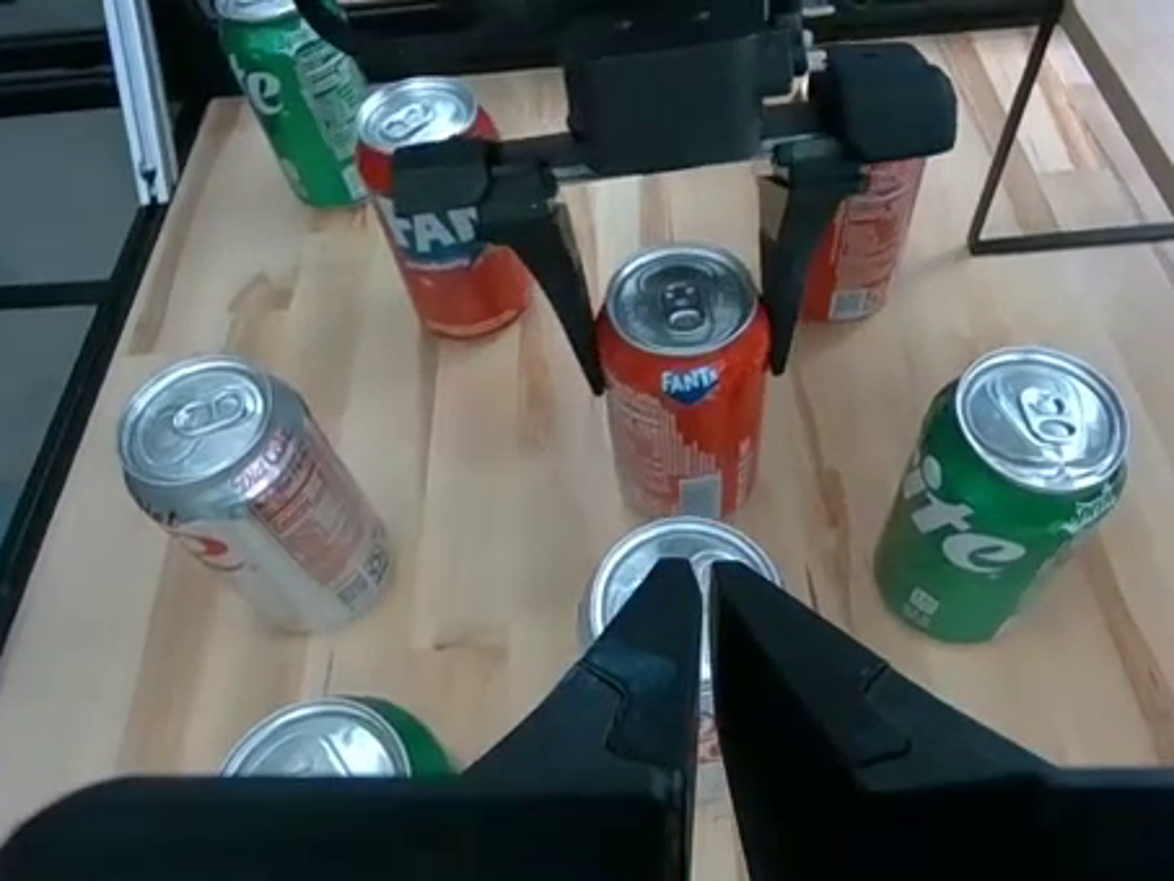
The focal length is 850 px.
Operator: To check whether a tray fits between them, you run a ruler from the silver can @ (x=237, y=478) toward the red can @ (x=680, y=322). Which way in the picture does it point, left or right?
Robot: right
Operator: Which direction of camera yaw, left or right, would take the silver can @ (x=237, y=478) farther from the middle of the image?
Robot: right
